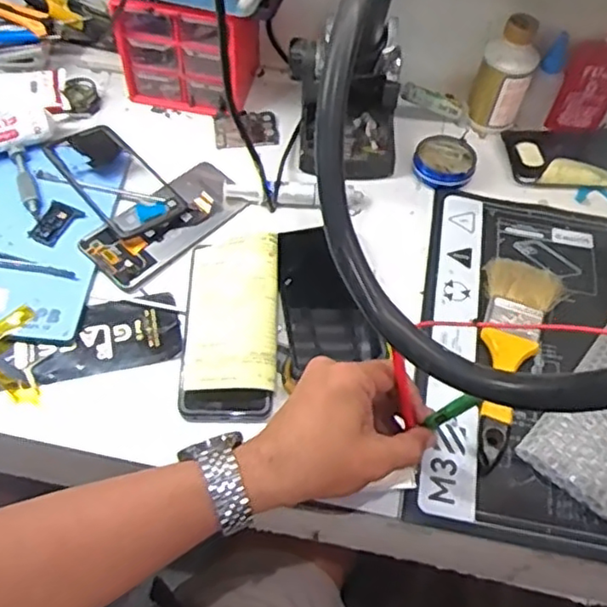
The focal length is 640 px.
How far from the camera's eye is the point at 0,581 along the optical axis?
376mm

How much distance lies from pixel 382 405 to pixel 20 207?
0.39 m

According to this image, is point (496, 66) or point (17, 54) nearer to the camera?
point (496, 66)

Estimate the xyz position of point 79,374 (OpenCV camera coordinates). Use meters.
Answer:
(-0.186, 0.059, 0.534)

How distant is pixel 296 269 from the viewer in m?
0.82

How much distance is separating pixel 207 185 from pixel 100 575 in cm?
37.2

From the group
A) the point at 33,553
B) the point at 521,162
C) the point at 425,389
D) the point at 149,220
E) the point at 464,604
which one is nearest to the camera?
the point at 33,553

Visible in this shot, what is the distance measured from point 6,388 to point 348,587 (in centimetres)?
80.7

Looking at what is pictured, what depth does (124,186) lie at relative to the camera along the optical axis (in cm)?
64.3

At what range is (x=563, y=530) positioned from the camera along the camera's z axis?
473 millimetres

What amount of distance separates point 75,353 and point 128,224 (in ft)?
0.44

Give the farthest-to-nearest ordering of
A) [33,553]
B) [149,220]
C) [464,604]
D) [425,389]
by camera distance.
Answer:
[464,604]
[149,220]
[425,389]
[33,553]

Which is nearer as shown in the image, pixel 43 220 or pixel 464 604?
pixel 43 220

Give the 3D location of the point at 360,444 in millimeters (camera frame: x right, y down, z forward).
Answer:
(38, 93, 425)

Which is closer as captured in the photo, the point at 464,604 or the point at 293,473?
the point at 293,473

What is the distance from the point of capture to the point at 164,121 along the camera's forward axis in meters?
0.70

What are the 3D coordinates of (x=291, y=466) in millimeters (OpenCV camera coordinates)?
(-8, 106, 418)

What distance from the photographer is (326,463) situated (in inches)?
16.58

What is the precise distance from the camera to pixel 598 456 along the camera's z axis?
48.4cm

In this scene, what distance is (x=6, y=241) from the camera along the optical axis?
1.957ft

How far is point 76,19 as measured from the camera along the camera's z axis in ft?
2.35

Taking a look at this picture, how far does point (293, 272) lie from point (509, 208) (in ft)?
0.95

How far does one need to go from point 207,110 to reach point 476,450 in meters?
0.45
